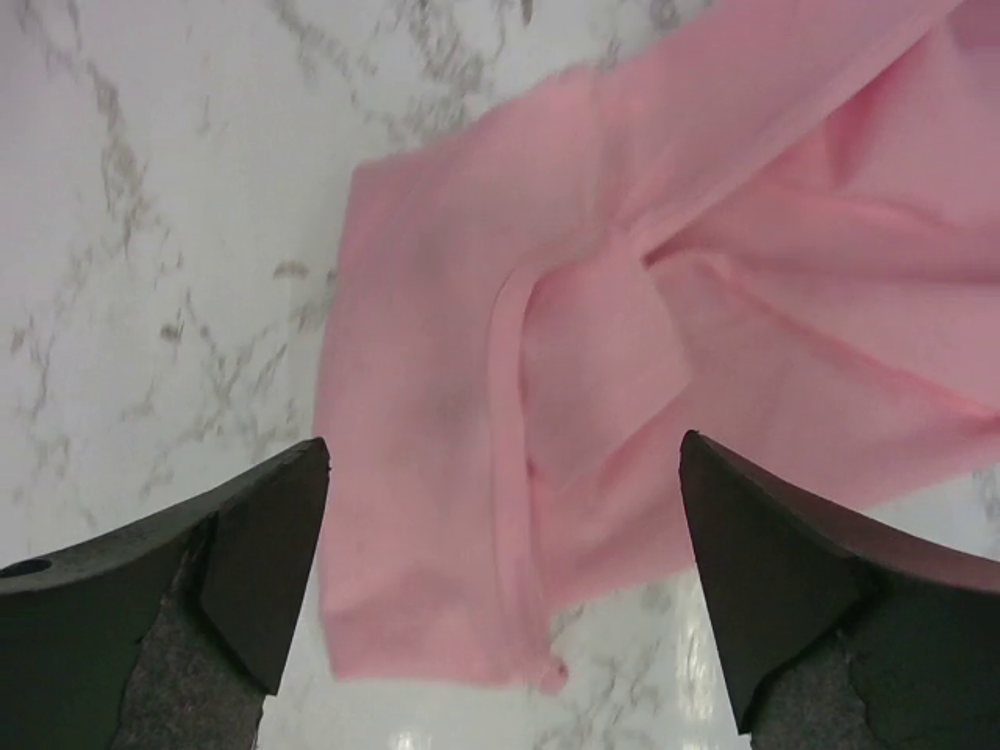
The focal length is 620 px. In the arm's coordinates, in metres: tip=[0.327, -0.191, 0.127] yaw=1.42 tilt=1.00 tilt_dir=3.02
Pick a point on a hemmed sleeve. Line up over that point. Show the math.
Hemmed sleeve: pixel (471, 517)
Going straight down, the gripper lands at: (517, 453)
Offset right in the image ≈ -0.019 m
Offset up in the image ≈ -0.026 m
Image right, in the arm's axes = (cos(yaw), sin(yaw)) = (cos(1.42), sin(1.42)) = (0.150, 0.989)
Image up, in the arm's axes = (-sin(yaw), cos(yaw)) = (-0.989, 0.150)
Move = offset right × image right + offset up × image up = -0.019 × (0.150, 0.989) + (-0.026) × (-0.989, 0.150) = (0.023, -0.023) m
Goal = tip + move = (0.327, -0.191) + (0.023, -0.023) = (0.350, -0.214) m
Length of the move = √(0.023² + (-0.023)²) = 0.033 m
Lined up before the move (within 0.02 m)? 0.033 ≥ 0.02, so no
